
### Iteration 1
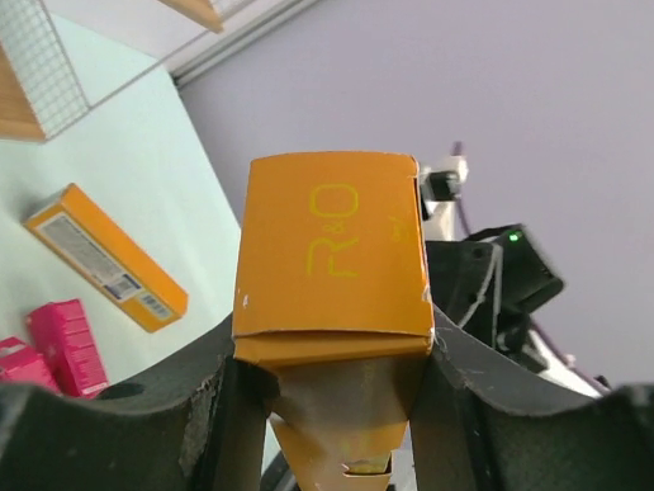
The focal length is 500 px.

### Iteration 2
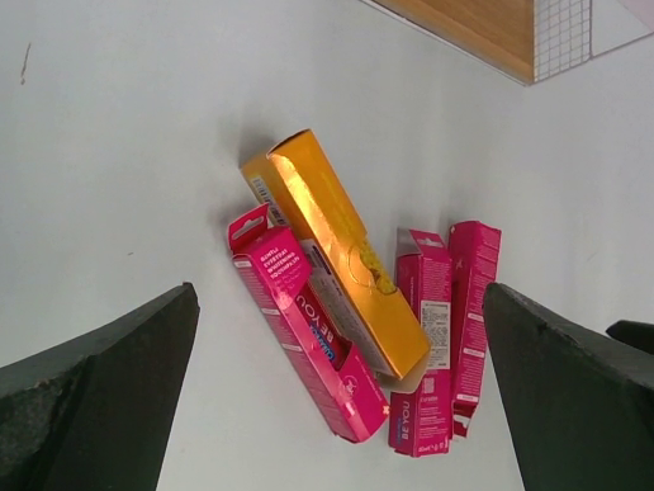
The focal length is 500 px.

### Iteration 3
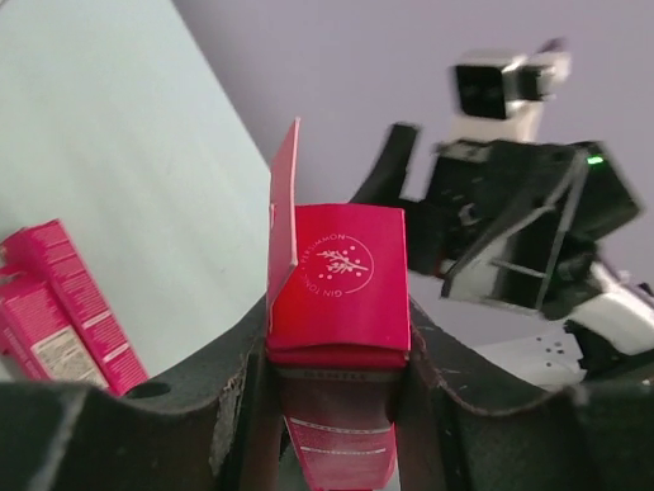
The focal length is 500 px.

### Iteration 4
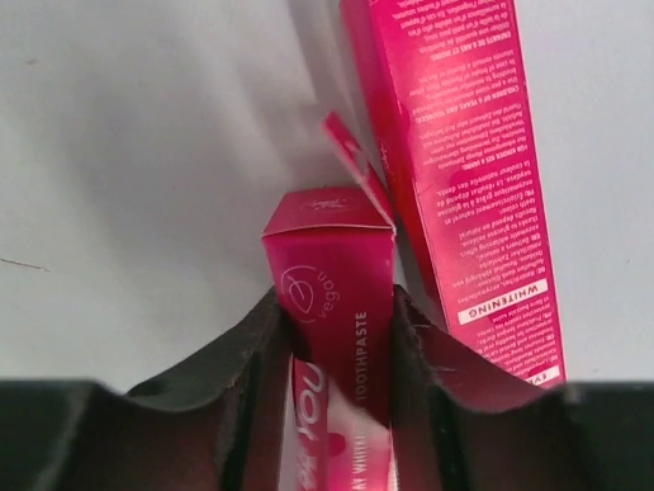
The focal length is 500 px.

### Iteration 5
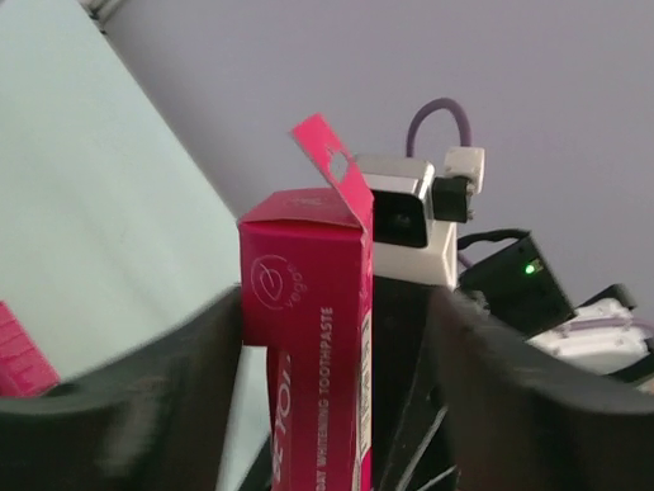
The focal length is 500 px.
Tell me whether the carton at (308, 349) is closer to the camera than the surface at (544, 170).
Yes
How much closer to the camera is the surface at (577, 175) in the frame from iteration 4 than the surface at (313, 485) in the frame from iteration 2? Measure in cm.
20.3 cm
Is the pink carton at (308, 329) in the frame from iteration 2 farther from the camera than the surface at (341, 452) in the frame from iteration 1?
Yes
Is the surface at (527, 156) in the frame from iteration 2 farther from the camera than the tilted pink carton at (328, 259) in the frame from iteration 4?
Yes
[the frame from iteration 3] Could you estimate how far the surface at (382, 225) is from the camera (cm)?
~11.6 cm
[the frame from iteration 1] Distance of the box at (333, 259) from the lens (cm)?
~10.2 cm
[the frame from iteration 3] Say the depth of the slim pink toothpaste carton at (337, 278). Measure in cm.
~10.9 cm
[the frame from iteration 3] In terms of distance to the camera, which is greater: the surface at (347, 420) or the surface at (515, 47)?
The surface at (515, 47)
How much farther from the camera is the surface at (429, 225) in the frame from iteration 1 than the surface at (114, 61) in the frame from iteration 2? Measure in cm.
6.7 cm
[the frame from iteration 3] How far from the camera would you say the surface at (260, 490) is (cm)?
~9.5 cm
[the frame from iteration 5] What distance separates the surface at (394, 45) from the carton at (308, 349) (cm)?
~73.2 cm
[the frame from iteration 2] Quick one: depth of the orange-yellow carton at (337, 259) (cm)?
~33.6 cm
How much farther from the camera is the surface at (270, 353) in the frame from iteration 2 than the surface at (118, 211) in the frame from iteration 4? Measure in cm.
21.5 cm
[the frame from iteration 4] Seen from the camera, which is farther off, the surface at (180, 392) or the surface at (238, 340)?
The surface at (238, 340)
